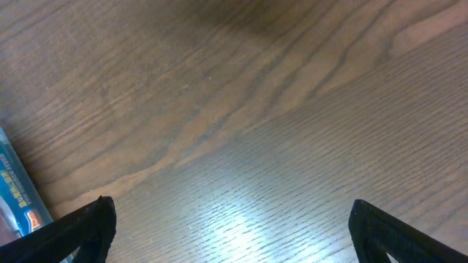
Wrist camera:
the blue cooling-patch packet seen at (25, 215) approach depth from the fingertips ... 10.7 centimetres
the blue cooling-patch packet seen at (25, 215) left or right of hand ... left
